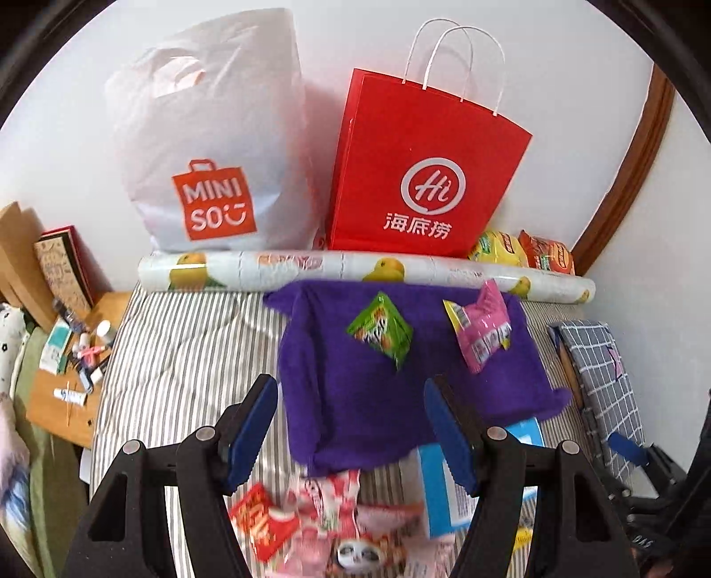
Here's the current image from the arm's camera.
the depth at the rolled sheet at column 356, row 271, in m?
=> 0.330 metres
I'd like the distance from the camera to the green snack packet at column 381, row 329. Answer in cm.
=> 29.4 centimetres
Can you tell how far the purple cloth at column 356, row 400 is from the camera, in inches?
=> 10.9 inches
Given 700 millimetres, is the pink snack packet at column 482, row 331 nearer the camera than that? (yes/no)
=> yes
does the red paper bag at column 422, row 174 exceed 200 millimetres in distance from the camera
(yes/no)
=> yes
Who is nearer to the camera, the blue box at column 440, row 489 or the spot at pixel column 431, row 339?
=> the blue box at column 440, row 489
